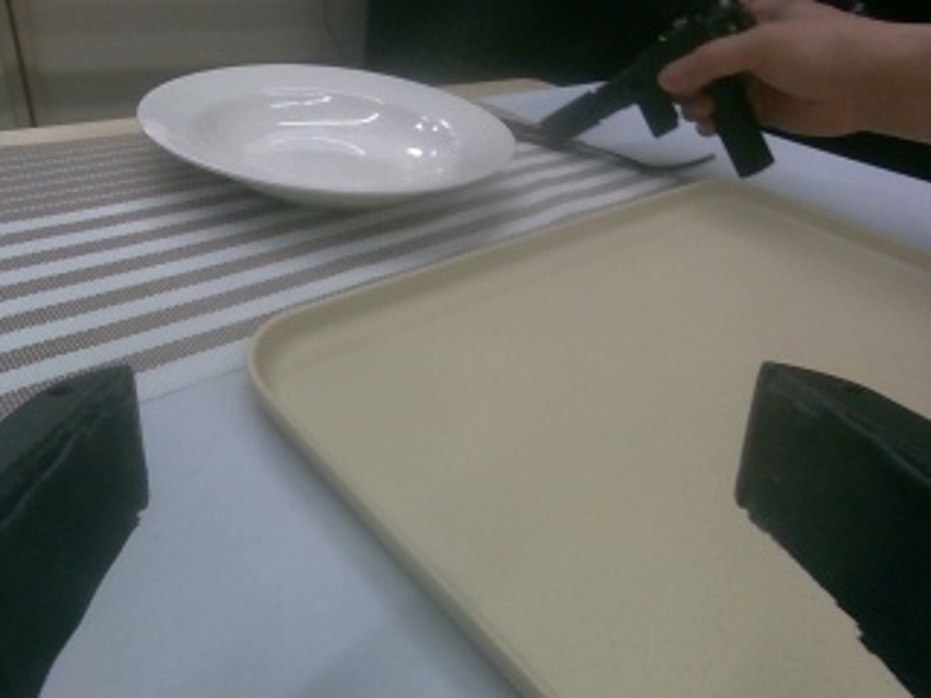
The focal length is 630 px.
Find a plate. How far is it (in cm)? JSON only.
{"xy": [336, 138], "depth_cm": 41.6}
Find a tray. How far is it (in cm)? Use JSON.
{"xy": [510, 394], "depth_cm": 23.2}
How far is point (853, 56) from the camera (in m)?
0.35
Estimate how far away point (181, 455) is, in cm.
19.6
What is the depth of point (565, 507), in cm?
19.3
